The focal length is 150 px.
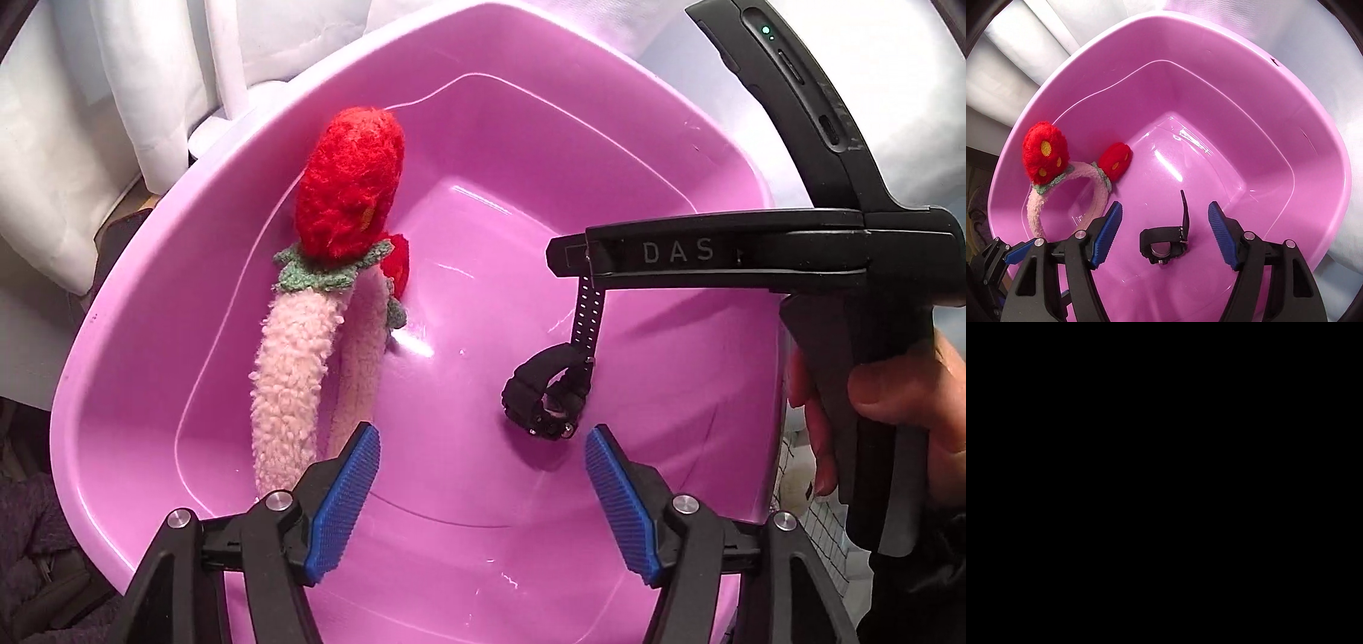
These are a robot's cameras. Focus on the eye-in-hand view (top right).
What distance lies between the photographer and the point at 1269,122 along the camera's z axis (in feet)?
0.38

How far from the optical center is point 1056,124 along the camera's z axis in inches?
4.59

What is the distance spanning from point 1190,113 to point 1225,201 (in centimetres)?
14.9

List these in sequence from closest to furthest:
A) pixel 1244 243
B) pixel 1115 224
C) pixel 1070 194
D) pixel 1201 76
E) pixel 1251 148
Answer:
pixel 1244 243 → pixel 1115 224 → pixel 1201 76 → pixel 1251 148 → pixel 1070 194

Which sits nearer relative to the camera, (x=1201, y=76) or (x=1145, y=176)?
(x=1201, y=76)

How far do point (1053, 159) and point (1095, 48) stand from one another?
0.327 feet

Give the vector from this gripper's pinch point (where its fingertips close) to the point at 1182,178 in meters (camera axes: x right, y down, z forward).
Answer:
(0.025, -0.023, 0.107)

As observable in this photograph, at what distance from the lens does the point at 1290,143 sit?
0.11m

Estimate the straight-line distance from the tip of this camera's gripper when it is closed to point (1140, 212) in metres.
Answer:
0.12

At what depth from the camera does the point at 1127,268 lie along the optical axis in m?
0.23

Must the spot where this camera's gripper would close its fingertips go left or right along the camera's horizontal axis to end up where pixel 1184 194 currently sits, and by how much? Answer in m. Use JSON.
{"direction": "right", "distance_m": 0.029}

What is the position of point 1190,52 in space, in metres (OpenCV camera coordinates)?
(0.027, -0.122, 0.121)

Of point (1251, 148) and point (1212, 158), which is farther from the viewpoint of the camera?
point (1212, 158)

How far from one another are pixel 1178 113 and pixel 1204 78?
0.10 metres

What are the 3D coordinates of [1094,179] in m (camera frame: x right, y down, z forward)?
(-0.094, 0.012, 0.187)

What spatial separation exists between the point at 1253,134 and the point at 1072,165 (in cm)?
20.3

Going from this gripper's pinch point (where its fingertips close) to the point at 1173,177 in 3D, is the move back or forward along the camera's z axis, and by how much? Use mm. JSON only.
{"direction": "forward", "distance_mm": 109}

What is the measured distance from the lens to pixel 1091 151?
0.18 metres

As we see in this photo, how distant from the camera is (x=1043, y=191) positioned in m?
0.12

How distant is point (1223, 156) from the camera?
230 millimetres

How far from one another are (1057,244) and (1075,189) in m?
0.17

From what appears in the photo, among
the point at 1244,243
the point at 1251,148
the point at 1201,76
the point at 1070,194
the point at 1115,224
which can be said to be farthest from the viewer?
the point at 1070,194

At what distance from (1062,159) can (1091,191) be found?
0.440ft

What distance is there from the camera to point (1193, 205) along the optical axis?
0.752ft

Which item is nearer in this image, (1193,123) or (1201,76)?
(1201,76)

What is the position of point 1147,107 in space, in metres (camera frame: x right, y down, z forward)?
(-0.024, -0.087, 0.196)

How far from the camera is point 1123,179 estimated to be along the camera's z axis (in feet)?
0.81
